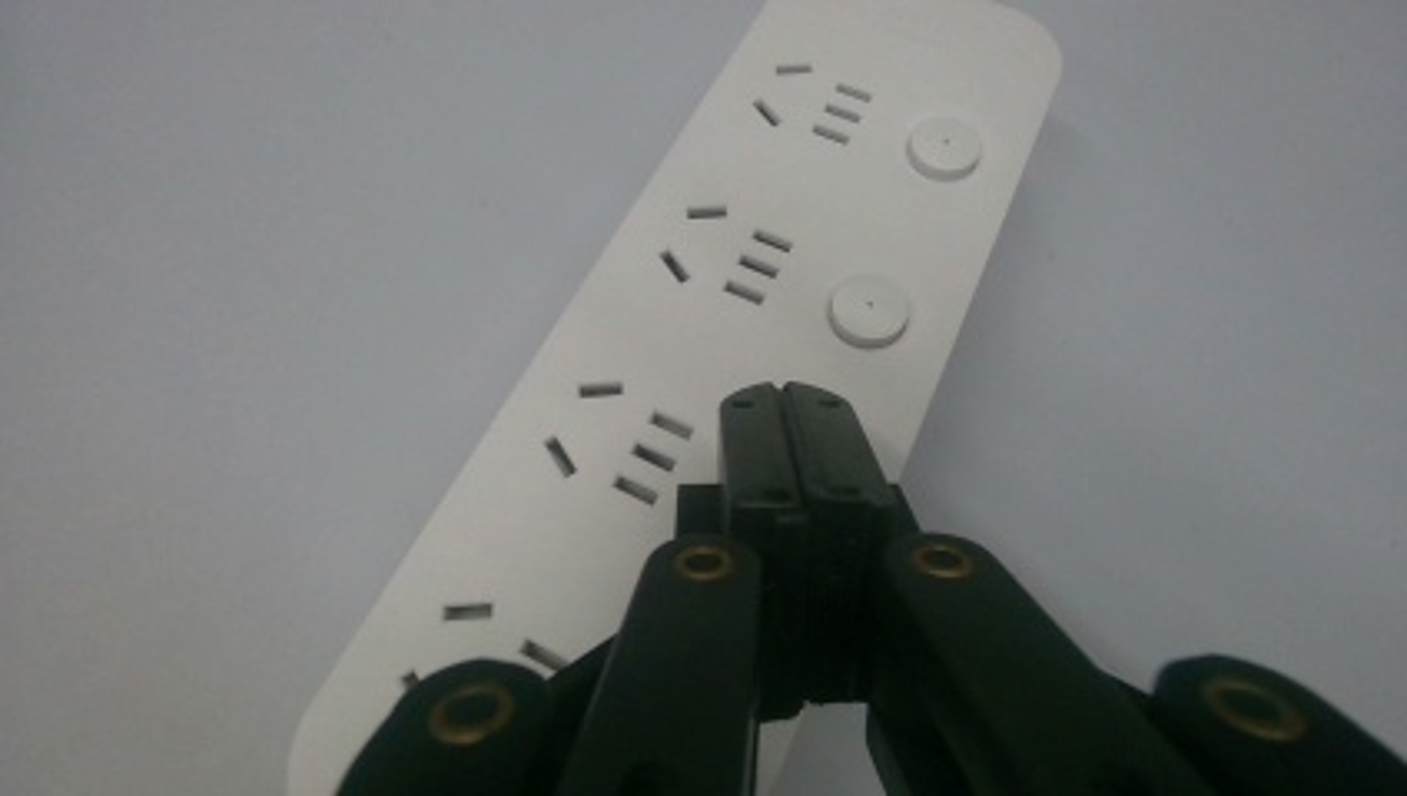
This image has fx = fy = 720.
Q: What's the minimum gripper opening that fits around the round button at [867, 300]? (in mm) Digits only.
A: 14
